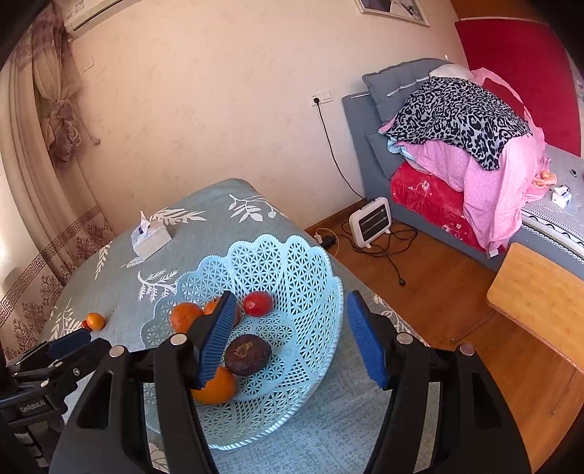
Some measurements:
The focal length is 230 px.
### Need to know the nearer one: the surface at 289,303 or the surface at 428,301.
That would be the surface at 289,303.

### what is the distance from camera to the surface at 297,176 minus the distance to the surface at 223,56
I'd say 0.520 meters.

### Find the depth of the surface at 262,89.
It's 1.153 meters away.

### Range to the surface at 278,112?
Somewhere near 1.255 meters.

### What's the length of the vector from the surface at 297,176 to the surface at 289,303?
About 1.358 meters, straight-line.

